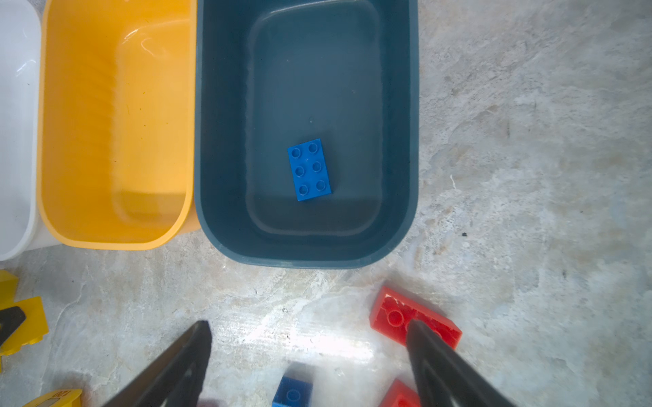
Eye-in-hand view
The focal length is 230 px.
Query: Which edge of the photo, left or right, is the yellow tub seen at (116, 111) farther from?
Result: Right.
Query: Sorting by position in the frame with the lowest in the image listed first, which of the blue lego seen at (311, 181) or the long red lego seen at (395, 310) comes first?
Result: The long red lego.
Query: To set a sponge in the opposite half of the image from the part of the yellow tub seen at (116, 111), should the robot put it in the left or right half?
Result: Right.
